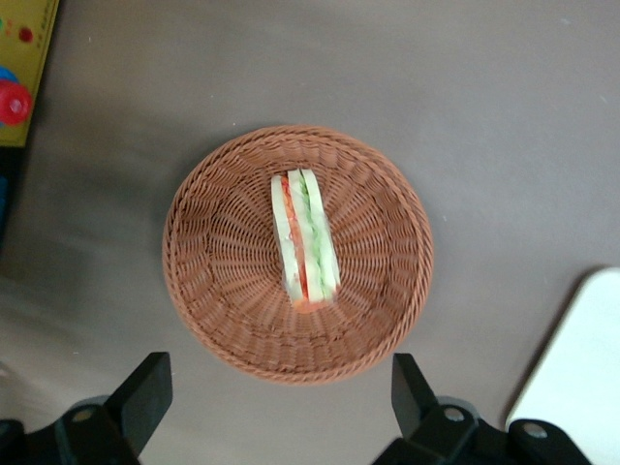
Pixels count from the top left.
Any idea how wide the basket near [194, 290] is, in cm?
~29.0 cm
which of the sandwich near [305, 240] and the basket near [194, 290] does the camera see from farther away
the basket
How far is the sandwich near [305, 240] located from the basket near [194, 290], in cm?
~16.0 cm
